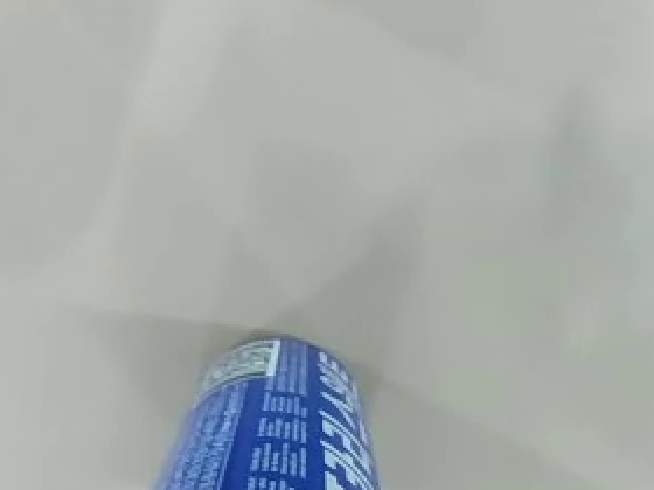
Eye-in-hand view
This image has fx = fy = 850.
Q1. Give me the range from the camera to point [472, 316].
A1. About 24.7 centimeters

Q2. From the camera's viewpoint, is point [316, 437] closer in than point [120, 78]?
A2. Yes

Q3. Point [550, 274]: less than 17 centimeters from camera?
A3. No

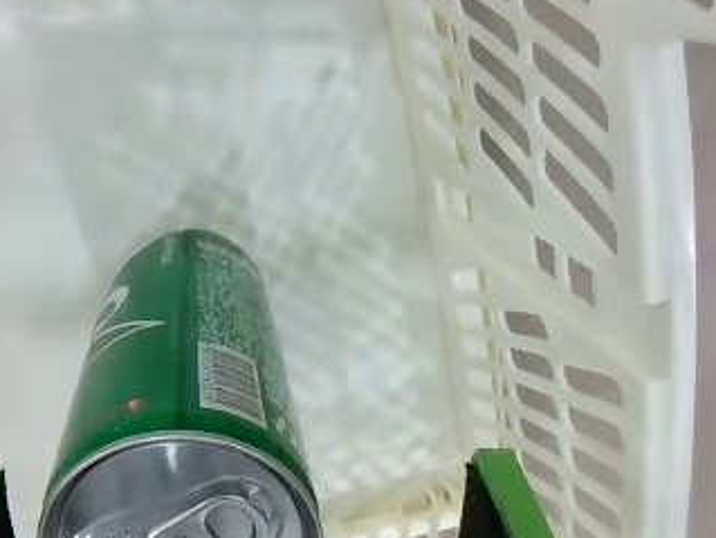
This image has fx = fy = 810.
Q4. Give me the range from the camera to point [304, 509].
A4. About 14.3 centimeters

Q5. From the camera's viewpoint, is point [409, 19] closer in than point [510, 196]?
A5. No

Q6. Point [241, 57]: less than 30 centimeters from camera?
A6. Yes

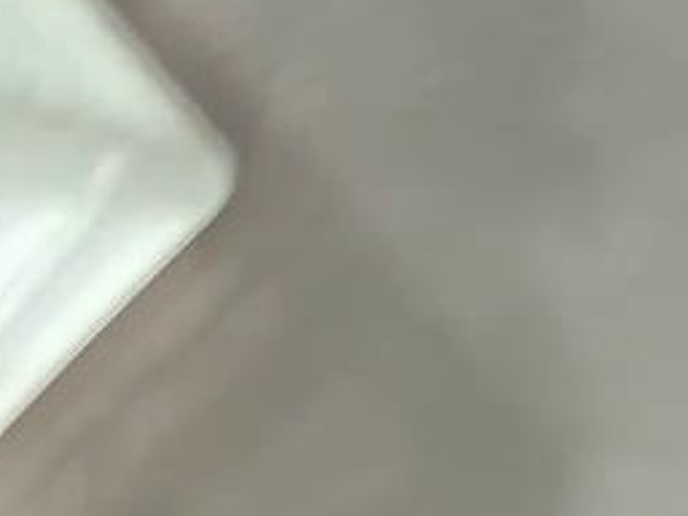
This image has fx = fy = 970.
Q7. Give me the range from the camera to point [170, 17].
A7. About 34.4 centimeters

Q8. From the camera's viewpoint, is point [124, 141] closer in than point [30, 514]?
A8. Yes

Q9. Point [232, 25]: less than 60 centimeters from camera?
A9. Yes

